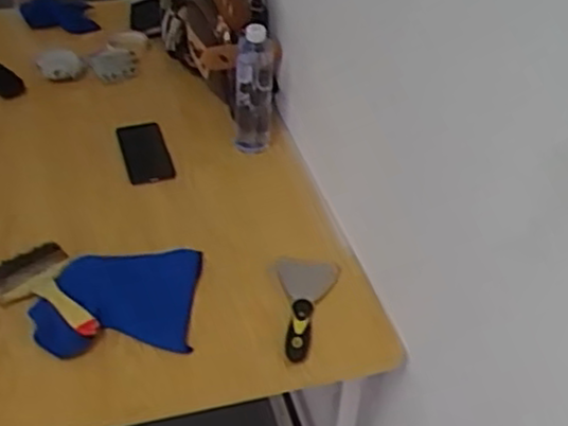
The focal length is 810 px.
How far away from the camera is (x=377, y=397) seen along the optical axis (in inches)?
46.42

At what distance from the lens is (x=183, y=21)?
4.972 ft

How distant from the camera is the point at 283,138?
1404 mm

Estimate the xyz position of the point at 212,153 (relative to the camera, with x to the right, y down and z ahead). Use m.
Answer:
(-0.124, -0.104, 1.401)

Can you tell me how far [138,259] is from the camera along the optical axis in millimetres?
1170

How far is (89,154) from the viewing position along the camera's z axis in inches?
55.89

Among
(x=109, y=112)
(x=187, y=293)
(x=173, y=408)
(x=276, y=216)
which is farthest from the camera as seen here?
(x=109, y=112)

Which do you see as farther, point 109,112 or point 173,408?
point 109,112

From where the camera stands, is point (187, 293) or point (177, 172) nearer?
point (187, 293)

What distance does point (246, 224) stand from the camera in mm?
1315

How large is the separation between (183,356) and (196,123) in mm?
504

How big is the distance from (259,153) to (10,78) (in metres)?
0.519

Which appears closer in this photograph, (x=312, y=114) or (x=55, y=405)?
(x=55, y=405)

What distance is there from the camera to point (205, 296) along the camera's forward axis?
1156mm

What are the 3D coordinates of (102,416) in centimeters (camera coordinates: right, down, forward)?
(-22.3, 25.0, 99.1)

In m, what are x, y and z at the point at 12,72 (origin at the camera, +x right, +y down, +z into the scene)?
(-0.520, -0.269, 1.542)

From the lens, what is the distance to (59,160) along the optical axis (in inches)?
55.61

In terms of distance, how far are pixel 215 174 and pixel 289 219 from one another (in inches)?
6.17

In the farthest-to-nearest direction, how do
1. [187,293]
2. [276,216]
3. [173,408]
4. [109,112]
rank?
[109,112] > [276,216] > [187,293] > [173,408]

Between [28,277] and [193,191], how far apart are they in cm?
31.9

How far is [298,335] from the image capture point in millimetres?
1072

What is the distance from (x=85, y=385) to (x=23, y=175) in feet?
1.671

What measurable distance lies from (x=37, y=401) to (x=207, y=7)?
747mm
